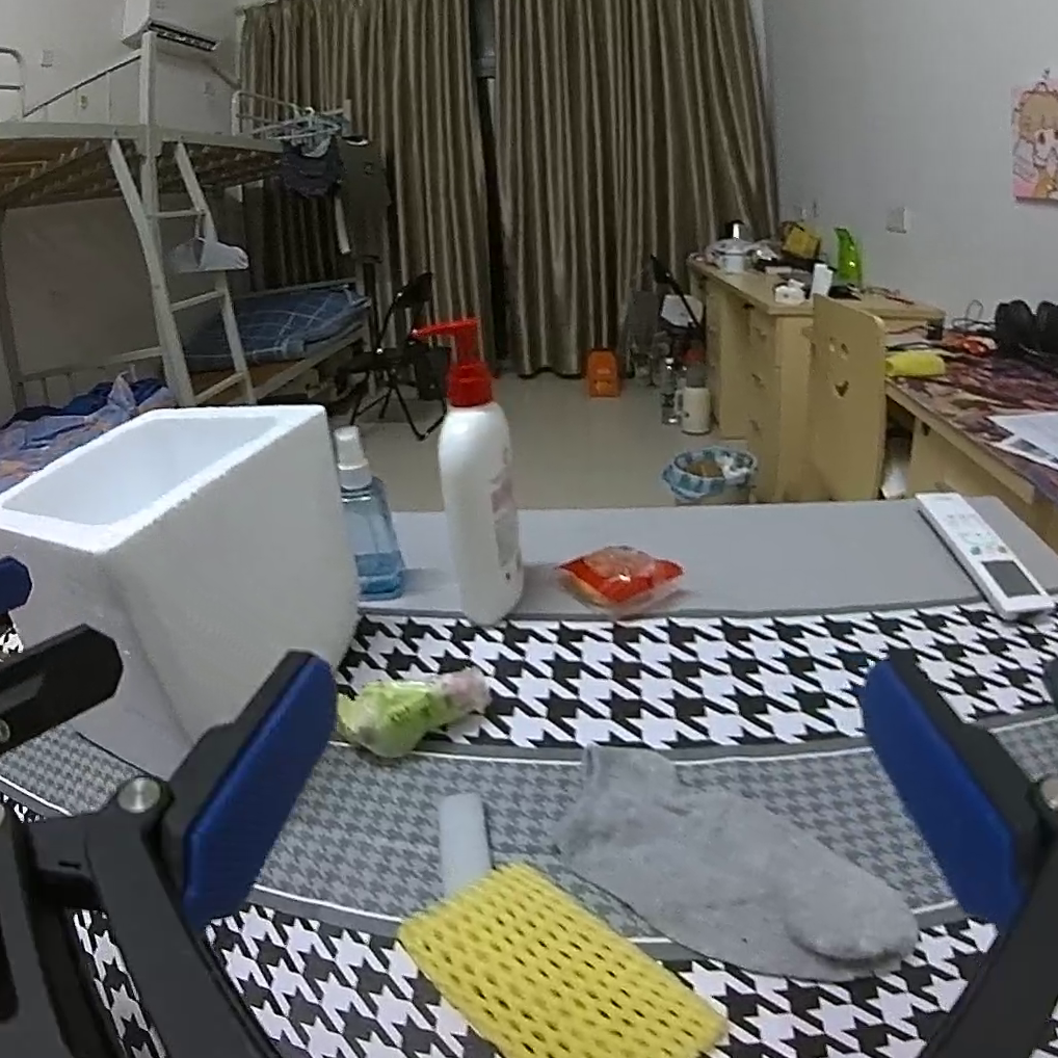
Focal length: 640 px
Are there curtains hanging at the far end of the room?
Yes, curtains hang at the far end of the room.
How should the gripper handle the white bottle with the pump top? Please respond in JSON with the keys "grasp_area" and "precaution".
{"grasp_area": "the sides of the bottle's body", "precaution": "Keep the bottle upright and avoid pressing the pump."}
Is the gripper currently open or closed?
The gripper is open.
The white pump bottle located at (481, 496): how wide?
4.8 cm
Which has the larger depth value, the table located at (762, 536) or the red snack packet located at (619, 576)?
the table
